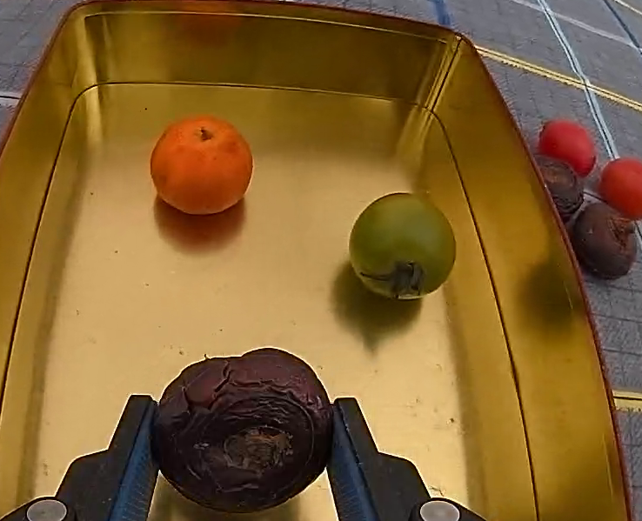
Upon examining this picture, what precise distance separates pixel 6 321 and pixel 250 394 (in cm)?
9.7

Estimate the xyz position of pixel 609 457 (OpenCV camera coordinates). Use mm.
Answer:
(82, 53, 126)

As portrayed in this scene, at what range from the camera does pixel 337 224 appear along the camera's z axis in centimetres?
20.9

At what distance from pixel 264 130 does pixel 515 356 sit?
0.458 ft

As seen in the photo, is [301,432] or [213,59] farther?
[213,59]

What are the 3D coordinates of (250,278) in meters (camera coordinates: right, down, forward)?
(-0.025, 0.006, 0.188)

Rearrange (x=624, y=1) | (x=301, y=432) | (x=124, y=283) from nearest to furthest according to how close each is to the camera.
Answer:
1. (x=301, y=432)
2. (x=124, y=283)
3. (x=624, y=1)

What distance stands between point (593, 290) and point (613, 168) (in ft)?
0.231

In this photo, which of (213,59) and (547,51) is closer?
(213,59)

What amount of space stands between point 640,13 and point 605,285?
0.435 meters

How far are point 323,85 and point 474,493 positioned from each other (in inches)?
7.42

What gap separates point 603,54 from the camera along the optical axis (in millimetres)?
365

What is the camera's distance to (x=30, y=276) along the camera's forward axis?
0.169m

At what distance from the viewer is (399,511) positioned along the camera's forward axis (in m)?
0.082

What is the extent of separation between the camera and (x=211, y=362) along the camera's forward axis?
110mm

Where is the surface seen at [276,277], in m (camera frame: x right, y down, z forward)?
(-0.016, 0.006, 0.190)

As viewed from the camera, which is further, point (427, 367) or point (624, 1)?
point (624, 1)

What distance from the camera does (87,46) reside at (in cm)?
20.1

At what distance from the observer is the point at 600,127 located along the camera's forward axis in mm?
299

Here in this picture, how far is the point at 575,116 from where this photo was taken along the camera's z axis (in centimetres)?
29.9

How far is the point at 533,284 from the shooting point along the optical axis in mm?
176

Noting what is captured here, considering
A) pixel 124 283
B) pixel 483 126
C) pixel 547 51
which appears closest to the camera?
pixel 124 283

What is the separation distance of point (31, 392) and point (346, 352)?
0.105m
